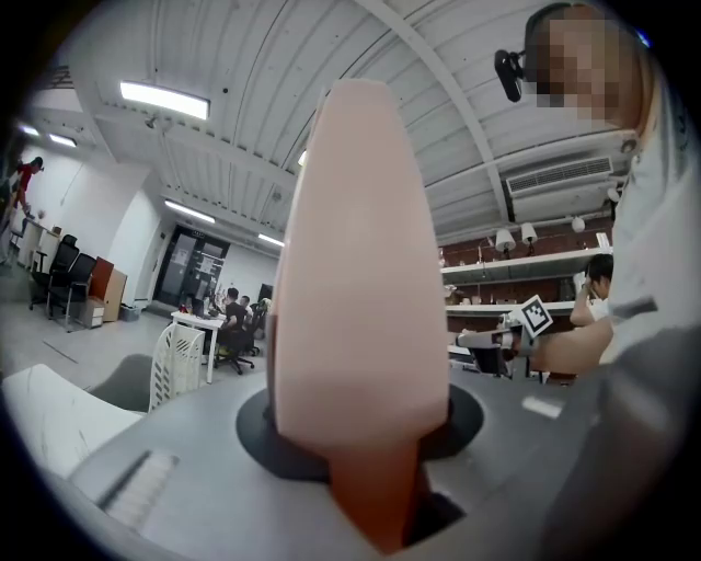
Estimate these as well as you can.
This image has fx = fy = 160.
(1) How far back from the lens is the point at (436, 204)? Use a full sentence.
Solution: From the viewpoint of this photo, the point at (436, 204) is 2.13 metres away.
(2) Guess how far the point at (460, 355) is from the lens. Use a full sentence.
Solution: Looking through the camera, the point at (460, 355) is about 1.49 metres away.
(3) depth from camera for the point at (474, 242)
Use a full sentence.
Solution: The point at (474, 242) sits 2.12 metres from the camera.
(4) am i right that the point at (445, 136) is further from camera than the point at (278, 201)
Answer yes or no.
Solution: no
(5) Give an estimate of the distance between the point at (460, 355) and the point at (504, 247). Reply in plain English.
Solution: Straight-line distance, the point at (460, 355) to the point at (504, 247): 1.23 metres.
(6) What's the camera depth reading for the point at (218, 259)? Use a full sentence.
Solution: Relative to the camera, the point at (218, 259) sits at a depth of 4.10 metres.
